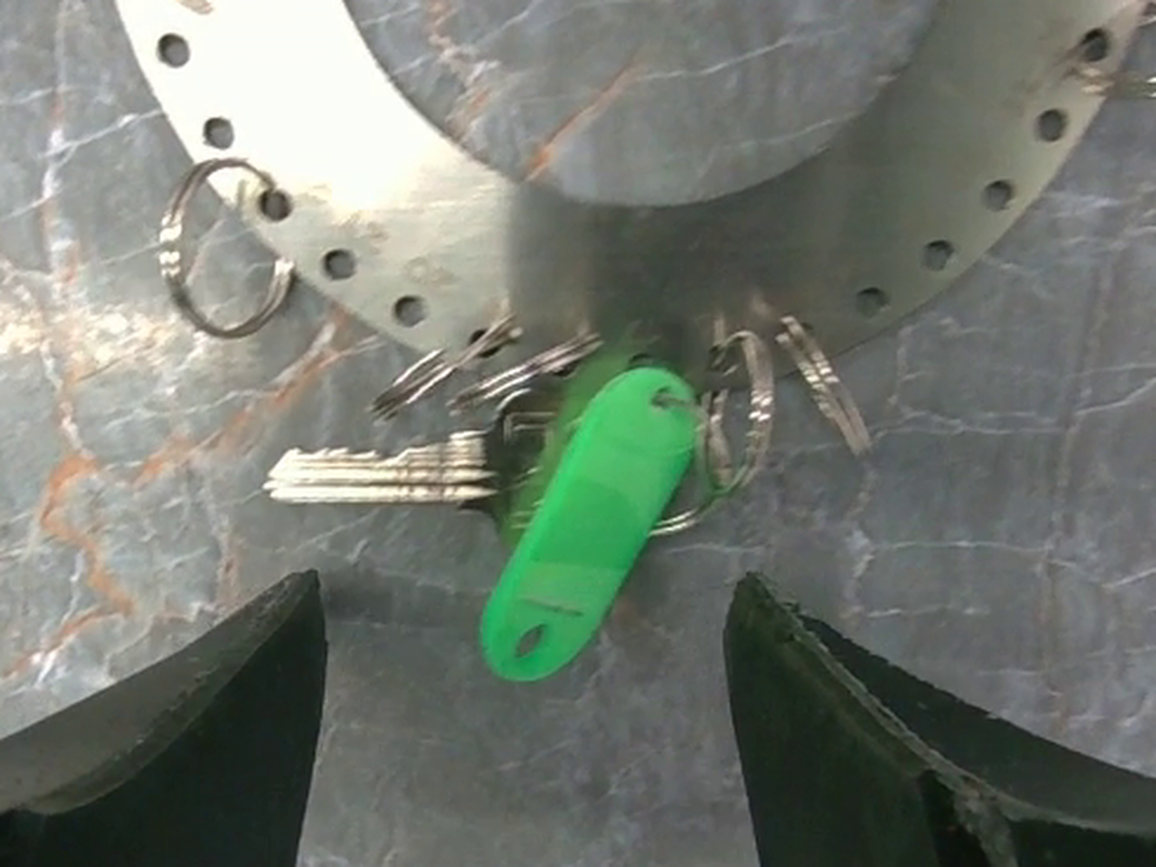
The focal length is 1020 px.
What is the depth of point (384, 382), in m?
0.15
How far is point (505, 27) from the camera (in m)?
0.13
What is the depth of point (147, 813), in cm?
7.9
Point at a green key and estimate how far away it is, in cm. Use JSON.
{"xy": [599, 491], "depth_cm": 13.8}
